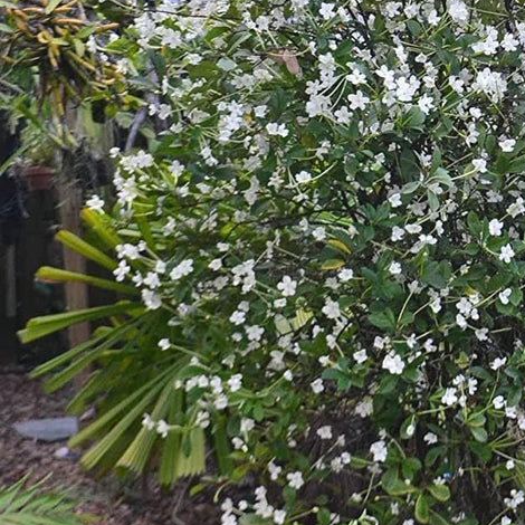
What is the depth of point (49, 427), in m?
4.082
